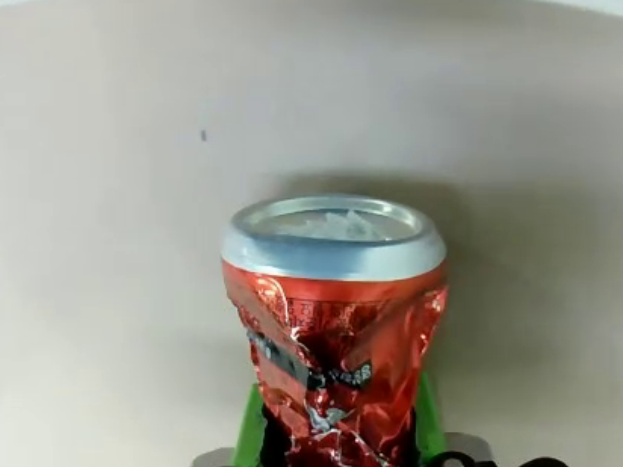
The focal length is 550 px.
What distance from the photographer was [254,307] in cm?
12.4

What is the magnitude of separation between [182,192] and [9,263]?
0.08 meters

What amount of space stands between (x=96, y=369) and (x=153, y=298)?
0.140ft

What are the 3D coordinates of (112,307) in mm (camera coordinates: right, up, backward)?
(-70, -25, -184)

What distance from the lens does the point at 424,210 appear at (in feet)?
0.50

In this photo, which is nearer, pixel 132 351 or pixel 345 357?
pixel 345 357

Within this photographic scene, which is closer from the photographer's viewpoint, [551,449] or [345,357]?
[345,357]

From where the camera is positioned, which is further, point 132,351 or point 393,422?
point 132,351

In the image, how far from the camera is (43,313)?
0.19 m

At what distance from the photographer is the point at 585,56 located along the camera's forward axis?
0.431ft

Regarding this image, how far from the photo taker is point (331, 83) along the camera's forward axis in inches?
5.87

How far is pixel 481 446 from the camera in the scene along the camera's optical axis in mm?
117

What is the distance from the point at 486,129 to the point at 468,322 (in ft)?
0.18

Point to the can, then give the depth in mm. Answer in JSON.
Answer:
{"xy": [334, 383], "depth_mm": 121}

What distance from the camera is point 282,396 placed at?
12.8 cm

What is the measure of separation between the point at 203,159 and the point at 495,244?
0.09 metres

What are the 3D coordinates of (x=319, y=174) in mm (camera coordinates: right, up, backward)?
(2, 17, -156)

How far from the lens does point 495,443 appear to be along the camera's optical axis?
16.3 cm
